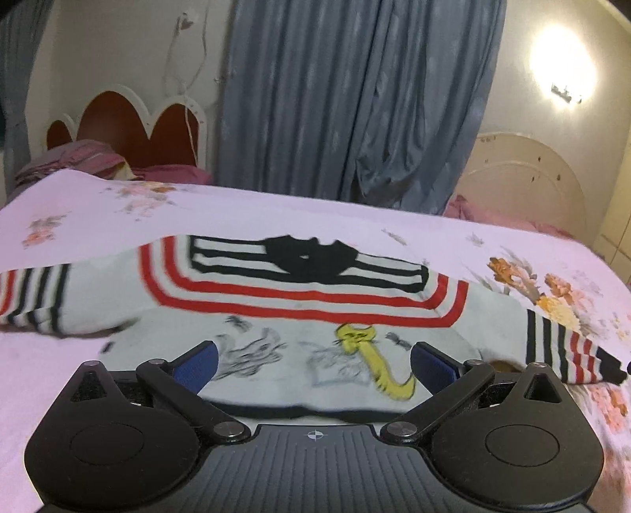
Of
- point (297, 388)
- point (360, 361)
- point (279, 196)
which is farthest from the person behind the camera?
point (279, 196)

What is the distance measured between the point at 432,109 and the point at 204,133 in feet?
4.071

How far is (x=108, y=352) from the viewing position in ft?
0.781

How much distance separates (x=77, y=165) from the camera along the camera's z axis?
3.147 feet

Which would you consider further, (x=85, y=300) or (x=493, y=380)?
(x=85, y=300)

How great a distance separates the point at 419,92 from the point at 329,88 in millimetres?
468

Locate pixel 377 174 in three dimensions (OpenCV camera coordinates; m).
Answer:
(0.325, -0.532, 1.530)

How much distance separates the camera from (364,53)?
1.217 meters

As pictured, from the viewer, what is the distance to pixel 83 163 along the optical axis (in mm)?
992

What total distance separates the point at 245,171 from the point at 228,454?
1660 mm

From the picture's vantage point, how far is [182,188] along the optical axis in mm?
596

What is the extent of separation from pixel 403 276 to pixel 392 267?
24 mm

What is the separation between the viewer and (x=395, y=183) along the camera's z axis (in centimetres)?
146.8

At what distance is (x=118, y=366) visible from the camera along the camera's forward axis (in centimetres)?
22.9

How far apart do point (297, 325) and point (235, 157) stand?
1.434m

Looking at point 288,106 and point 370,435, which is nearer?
point 370,435

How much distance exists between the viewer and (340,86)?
1.304 metres

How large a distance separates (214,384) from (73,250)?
34.0 cm

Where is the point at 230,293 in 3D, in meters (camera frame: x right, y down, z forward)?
(-0.107, 0.026, 0.352)

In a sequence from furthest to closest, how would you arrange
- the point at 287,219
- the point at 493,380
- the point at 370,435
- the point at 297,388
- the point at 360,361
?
the point at 287,219
the point at 360,361
the point at 297,388
the point at 493,380
the point at 370,435

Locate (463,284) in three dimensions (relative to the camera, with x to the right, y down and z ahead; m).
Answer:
(0.238, 0.020, 0.441)

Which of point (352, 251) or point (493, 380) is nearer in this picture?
point (493, 380)

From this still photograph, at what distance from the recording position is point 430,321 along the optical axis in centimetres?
35.9
